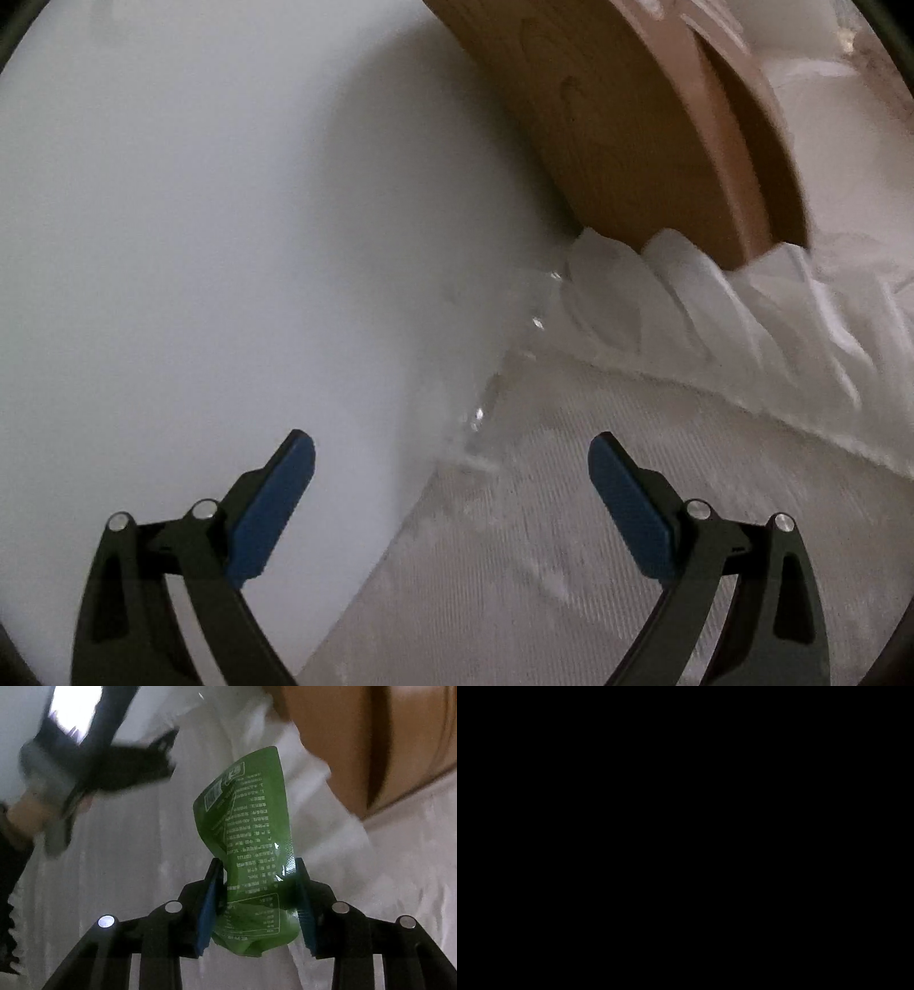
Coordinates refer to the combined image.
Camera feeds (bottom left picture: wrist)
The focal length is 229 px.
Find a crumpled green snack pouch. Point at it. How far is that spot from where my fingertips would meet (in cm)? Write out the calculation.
Where the fingertips would meet: pixel (257, 871), depth: about 12.9 cm
Crumpled green snack pouch: pixel (248, 823), depth: about 11.5 cm
Ahead = object depth - fingertip depth = 11.5 - 12.9 = -1.4 cm
Right of the fingertips: about -0.5 cm
Down from the fingertips: about -2.9 cm
Total distance = sqrt(ahead^2 + right^2 + down^2) = sqrt((-1.4)^2 + (-0.5)^2 + (-2.9)^2) = 3.3 cm
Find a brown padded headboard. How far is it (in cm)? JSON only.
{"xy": [404, 694], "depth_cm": 22.4}
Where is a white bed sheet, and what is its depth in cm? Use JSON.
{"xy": [442, 879], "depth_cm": 36.7}
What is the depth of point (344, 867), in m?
0.163
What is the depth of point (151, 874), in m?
0.211
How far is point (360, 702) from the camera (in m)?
0.252
